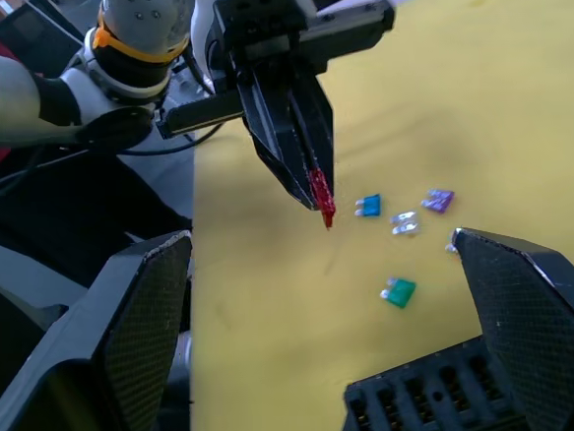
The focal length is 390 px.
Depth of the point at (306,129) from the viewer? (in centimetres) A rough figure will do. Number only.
15
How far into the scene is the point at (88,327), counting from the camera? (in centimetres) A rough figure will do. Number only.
6
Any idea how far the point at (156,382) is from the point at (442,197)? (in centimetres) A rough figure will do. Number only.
25
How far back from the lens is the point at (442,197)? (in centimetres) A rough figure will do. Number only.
28
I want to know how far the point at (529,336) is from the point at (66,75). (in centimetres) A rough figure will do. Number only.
36
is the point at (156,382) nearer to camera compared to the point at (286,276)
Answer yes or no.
yes
